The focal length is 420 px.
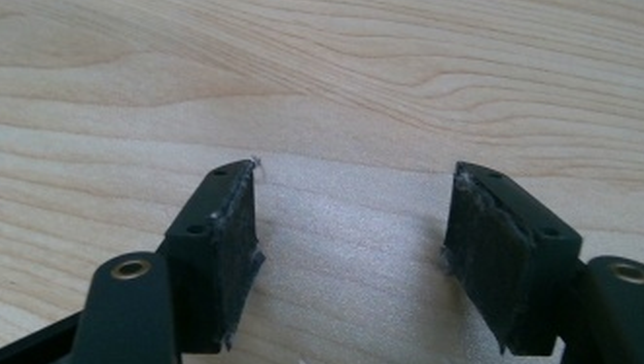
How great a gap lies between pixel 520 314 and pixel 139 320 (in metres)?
0.06

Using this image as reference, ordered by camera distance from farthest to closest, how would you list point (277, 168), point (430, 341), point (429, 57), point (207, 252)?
point (429, 57), point (277, 168), point (430, 341), point (207, 252)

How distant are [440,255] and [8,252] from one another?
0.362 feet

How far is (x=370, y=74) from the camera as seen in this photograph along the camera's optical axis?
0.14m

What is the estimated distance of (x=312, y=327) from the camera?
0.10 m

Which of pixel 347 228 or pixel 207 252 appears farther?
pixel 347 228

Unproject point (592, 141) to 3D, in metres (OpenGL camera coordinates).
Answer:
(0.081, 0.012, -0.127)

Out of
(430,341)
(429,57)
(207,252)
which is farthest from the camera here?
(429,57)

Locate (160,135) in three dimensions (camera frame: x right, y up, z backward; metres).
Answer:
(-0.048, 0.014, -0.125)

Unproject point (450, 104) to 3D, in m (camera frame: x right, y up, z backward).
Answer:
(0.040, 0.024, -0.132)

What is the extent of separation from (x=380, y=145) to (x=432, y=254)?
0.04 meters

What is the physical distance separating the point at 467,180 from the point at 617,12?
4.71 inches

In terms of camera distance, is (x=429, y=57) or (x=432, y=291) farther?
(x=429, y=57)

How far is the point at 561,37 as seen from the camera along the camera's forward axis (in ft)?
0.49

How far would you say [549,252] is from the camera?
2.64 inches

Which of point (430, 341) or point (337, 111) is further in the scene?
point (337, 111)

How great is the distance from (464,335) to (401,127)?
0.06 metres

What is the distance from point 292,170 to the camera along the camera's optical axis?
12.0 centimetres

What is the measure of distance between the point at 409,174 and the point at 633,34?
0.10 m

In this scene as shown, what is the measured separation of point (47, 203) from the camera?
11.3 centimetres

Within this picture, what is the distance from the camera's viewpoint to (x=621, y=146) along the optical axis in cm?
12.6

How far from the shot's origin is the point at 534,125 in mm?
129

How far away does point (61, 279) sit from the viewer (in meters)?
0.10
